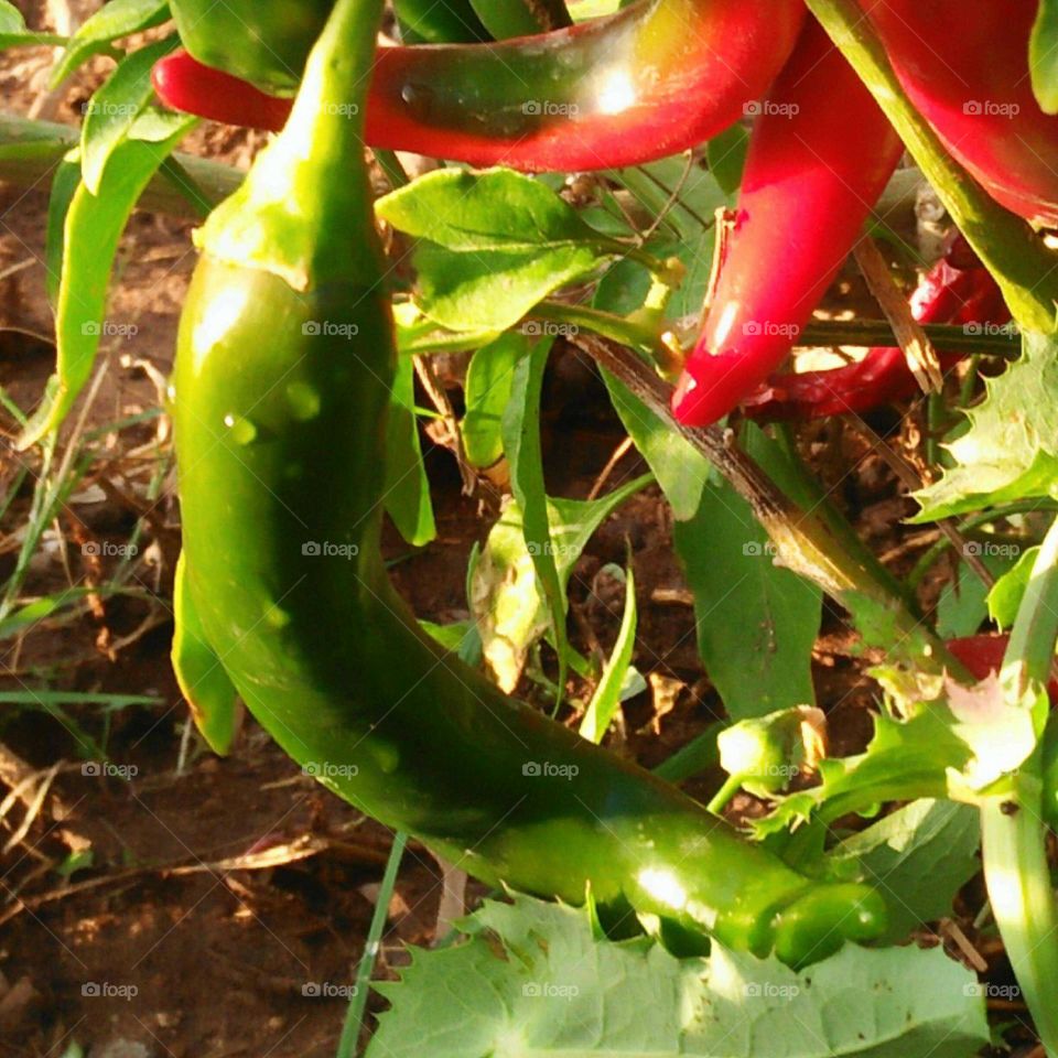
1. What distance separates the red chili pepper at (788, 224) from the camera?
Depth: 43.1cm.
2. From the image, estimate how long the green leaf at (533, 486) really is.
Roughly 7.7cm.
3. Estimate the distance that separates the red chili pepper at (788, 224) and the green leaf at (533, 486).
About 12.3cm, straight-line.
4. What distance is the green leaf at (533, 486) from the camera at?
Somewhere near 53.3cm.
